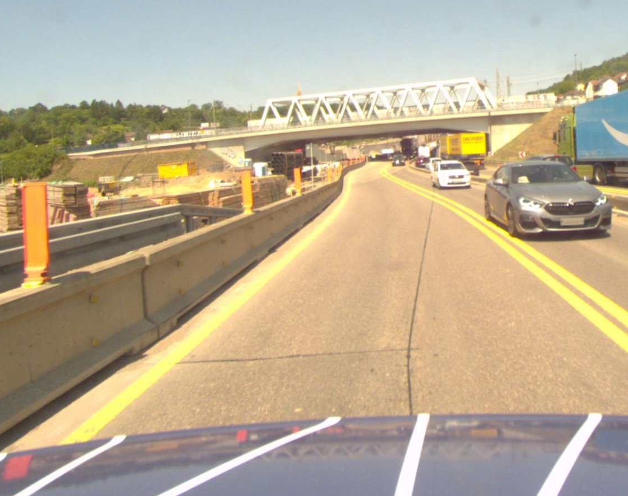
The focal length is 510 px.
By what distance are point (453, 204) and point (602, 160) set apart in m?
8.77

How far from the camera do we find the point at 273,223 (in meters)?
10.6

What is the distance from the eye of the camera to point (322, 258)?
9.46m

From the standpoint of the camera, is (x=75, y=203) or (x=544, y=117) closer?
(x=75, y=203)

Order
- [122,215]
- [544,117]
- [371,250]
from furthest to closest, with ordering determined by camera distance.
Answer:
[544,117] → [122,215] → [371,250]

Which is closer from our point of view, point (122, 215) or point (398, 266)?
point (398, 266)

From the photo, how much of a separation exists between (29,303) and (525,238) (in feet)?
27.0

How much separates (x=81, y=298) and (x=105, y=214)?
58.9 feet

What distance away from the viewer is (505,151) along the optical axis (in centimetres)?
6566

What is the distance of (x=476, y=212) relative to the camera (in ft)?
47.1

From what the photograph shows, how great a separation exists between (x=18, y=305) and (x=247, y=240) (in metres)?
4.87

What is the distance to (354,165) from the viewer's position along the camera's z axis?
67.6 metres

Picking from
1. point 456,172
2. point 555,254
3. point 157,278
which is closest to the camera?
point 157,278

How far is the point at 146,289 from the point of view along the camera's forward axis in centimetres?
537

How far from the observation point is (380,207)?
60.1 feet

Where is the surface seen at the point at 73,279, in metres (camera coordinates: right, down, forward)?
(-2.08, 0.23, 5.33)

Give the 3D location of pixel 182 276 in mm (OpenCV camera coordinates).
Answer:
(-1348, 271, 6167)

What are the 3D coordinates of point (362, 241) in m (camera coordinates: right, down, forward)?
(1.13, -0.15, 10.98)

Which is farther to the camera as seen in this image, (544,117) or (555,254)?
(544,117)

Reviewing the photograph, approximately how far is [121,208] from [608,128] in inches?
805

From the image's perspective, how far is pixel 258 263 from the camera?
8836 millimetres

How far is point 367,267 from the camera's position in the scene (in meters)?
8.21

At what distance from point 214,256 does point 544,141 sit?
6732 cm
